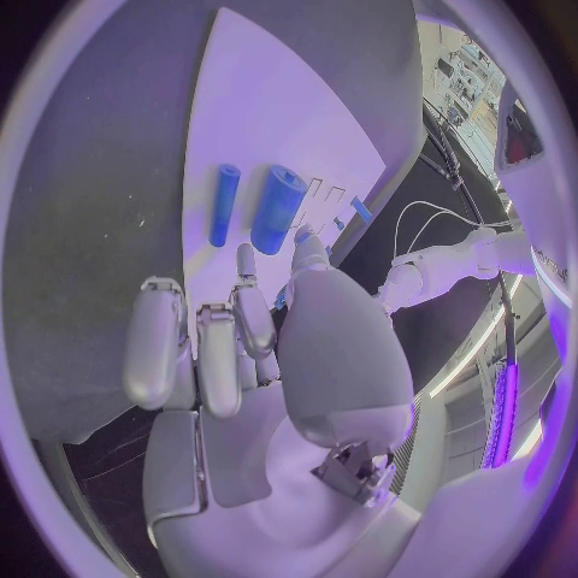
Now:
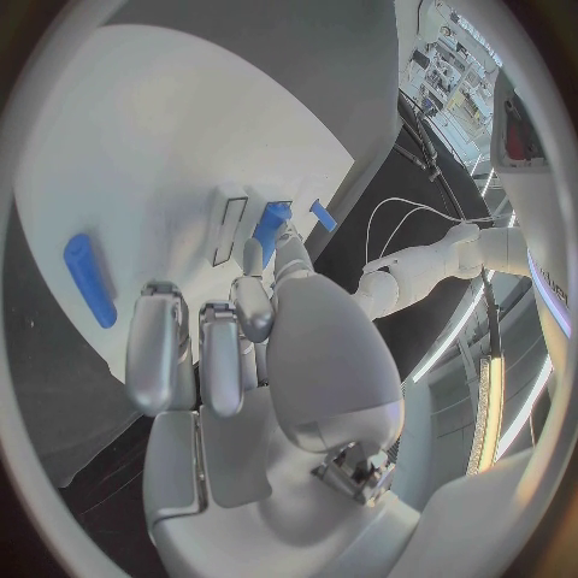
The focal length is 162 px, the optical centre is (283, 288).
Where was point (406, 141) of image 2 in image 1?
[431, 151]
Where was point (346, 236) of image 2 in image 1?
[374, 238]
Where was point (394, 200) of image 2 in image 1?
[420, 203]
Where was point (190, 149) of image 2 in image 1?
[299, 136]
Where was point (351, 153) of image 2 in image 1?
[382, 158]
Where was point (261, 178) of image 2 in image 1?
[327, 168]
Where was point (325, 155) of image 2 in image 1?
[366, 158]
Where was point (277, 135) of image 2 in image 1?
[341, 139]
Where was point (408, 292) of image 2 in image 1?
[431, 285]
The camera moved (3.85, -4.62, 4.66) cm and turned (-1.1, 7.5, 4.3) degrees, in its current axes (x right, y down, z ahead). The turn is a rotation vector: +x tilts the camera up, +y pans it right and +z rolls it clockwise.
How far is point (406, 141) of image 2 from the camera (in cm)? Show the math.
In image 1: (431, 151)
Lens distortion: too large to triangulate
Estimated depth ~ 45.0 cm
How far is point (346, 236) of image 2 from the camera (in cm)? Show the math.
In image 1: (374, 238)
Lens distortion: too large to triangulate
Estimated depth ~ 66.3 cm
